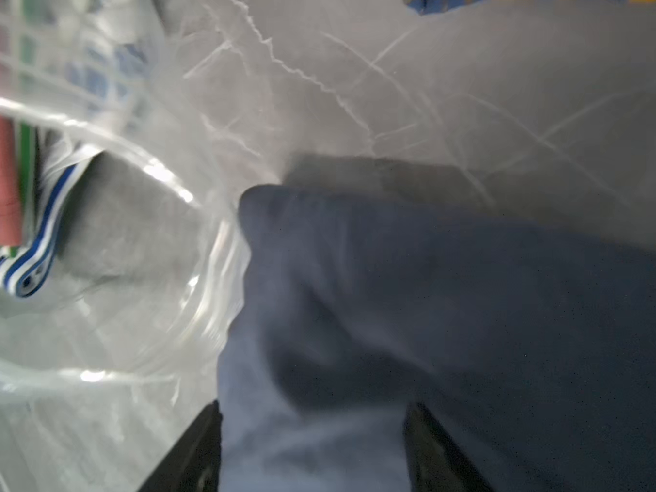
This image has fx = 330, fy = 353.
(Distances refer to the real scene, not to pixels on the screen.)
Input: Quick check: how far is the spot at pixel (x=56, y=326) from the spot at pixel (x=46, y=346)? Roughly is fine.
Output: Roughly 0.02 meters.
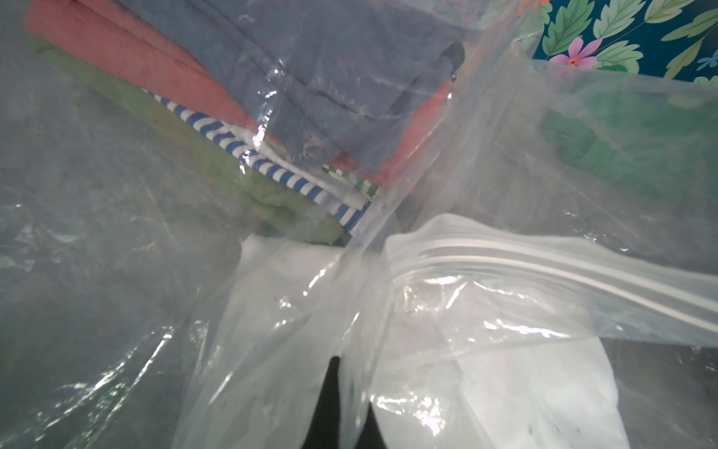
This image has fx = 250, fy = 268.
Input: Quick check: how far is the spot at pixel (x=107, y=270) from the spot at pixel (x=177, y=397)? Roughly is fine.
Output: Roughly 0.08 meters.
